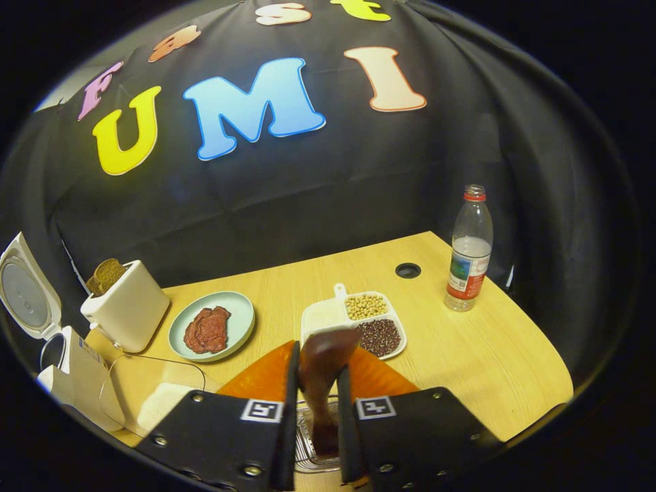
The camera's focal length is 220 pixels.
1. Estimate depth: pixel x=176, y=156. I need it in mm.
Maybe 429 millimeters.
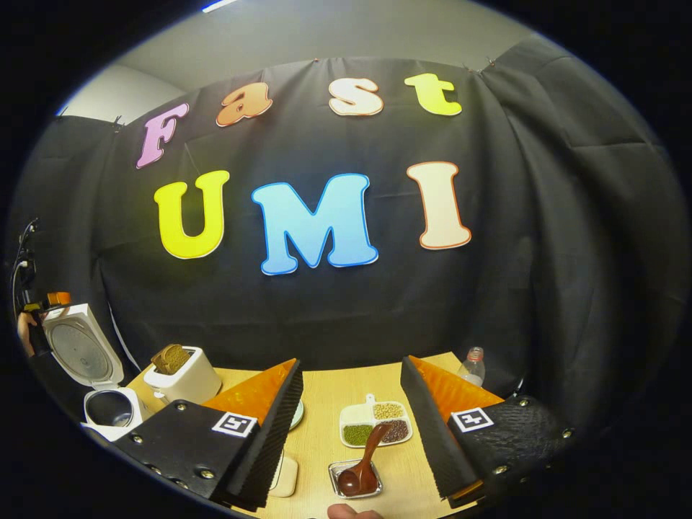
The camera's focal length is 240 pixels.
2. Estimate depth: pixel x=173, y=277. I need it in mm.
Maybe 624 millimeters.
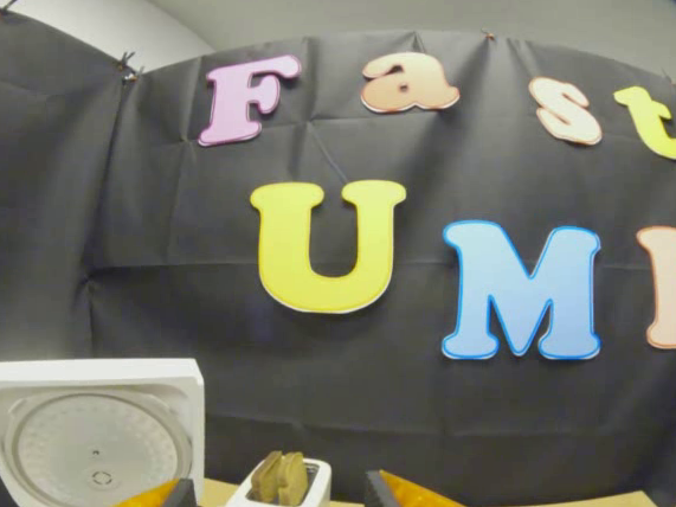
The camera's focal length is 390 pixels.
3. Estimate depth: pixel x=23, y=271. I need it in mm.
Maybe 751 millimeters.
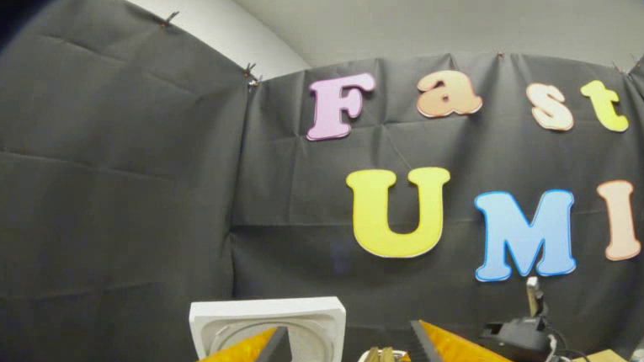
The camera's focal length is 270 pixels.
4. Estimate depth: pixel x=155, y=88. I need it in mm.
Maybe 890 millimeters.
